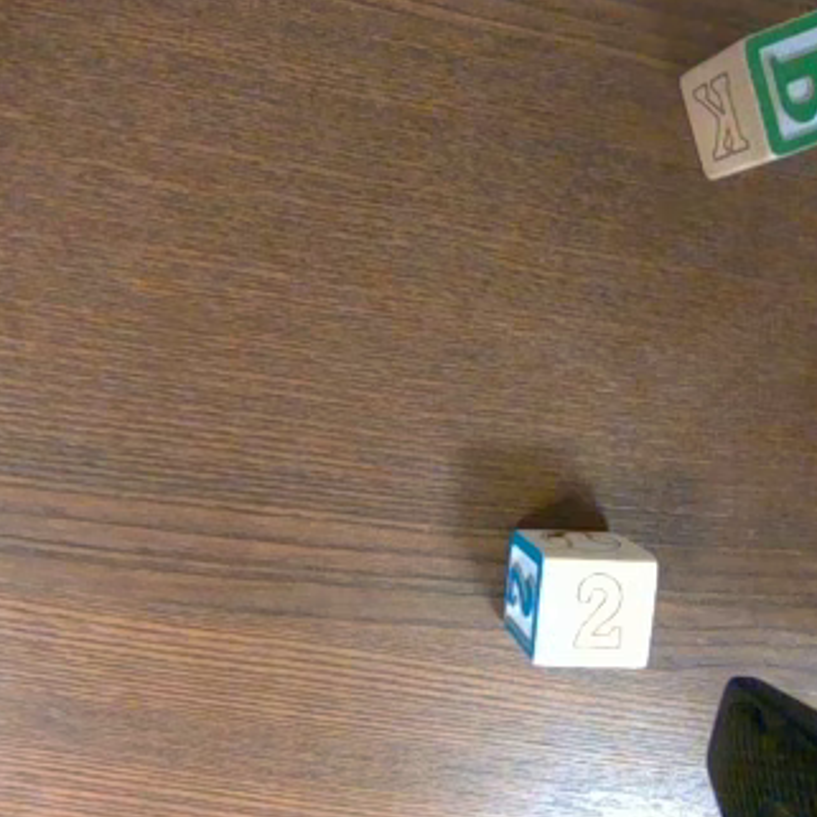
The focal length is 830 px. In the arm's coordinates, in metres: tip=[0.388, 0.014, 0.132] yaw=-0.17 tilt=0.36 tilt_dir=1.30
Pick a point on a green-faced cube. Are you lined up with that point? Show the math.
Green-faced cube: at (782, 92)
Where the gripper would land: (290, 508)
Gap right in the image ≈ 0.117 m
Gap up in the image ≈ 0.108 m
Image right, in the arm's axes = (cos(yaw), sin(yaw)) = (cos(-0.17), sin(-0.17)) = (0.986, -0.169)
Image up, in the arm's axes = (-sin(yaw), cos(yaw)) = (0.169, 0.986)
Move = gap right · image right + gap up · image up = 0.117 · (0.986, -0.169) + 0.108 · (0.169, 0.986) = (0.134, 0.087) m
New position = tip + move = (0.388, 0.014) + (0.134, 0.087) = (0.522, 0.101) m
Distance to move = √(0.134² + 0.087²) = 0.160 m
Lined up (within 0.02 m)? 0.160 ≥ 0.02, so no
